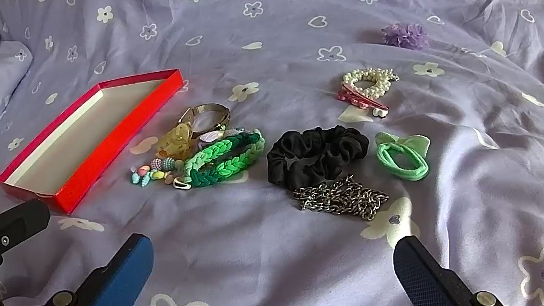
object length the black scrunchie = 8.1 cm
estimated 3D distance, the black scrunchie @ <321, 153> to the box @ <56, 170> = 35.6 cm
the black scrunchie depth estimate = 23.6 cm
